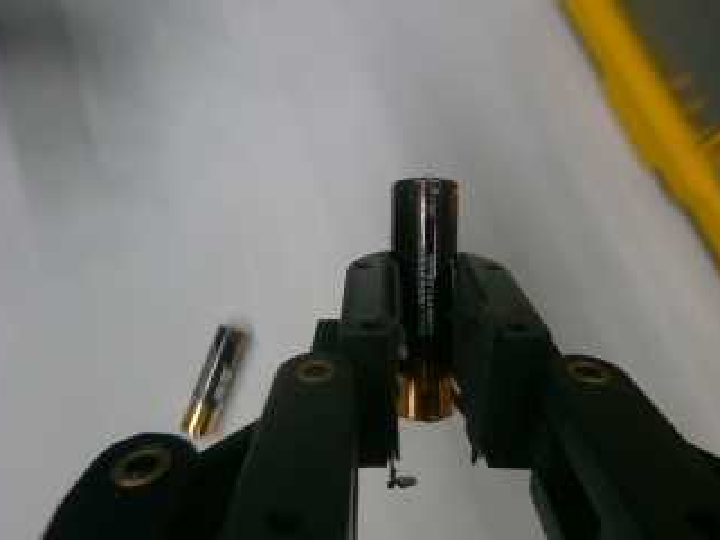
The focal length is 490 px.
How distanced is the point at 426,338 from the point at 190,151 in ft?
0.689

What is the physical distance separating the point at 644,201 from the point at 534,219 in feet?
0.205

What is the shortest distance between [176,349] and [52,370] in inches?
2.27

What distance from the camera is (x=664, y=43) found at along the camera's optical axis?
237 mm

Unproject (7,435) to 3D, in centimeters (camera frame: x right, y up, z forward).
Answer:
(-15.9, -7.5, 22.5)

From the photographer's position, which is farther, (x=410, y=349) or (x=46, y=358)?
(x=46, y=358)

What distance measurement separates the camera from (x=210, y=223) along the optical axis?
0.254m

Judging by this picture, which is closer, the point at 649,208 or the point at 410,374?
the point at 410,374

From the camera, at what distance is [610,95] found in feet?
0.885

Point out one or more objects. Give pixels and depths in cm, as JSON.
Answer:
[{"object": "dark battery", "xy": [424, 241], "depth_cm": 10.2}, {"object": "loose battery", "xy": [212, 379], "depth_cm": 22.0}]

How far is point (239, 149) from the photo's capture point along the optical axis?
0.266m

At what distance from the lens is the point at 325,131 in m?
0.270

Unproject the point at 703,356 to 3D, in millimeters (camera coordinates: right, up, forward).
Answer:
(170, -43, 236)

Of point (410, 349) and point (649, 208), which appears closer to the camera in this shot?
point (410, 349)

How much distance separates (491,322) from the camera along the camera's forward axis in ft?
0.252

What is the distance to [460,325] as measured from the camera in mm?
93

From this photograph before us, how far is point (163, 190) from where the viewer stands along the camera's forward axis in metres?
0.260

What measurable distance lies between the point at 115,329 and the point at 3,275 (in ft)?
0.213
